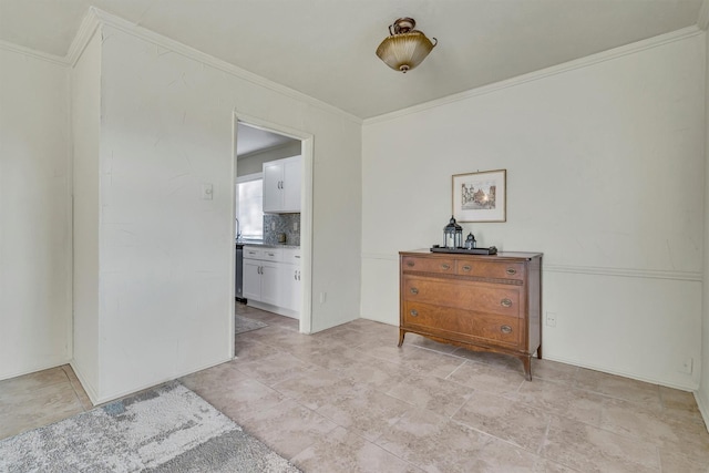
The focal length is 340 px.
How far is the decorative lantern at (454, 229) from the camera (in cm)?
320.3
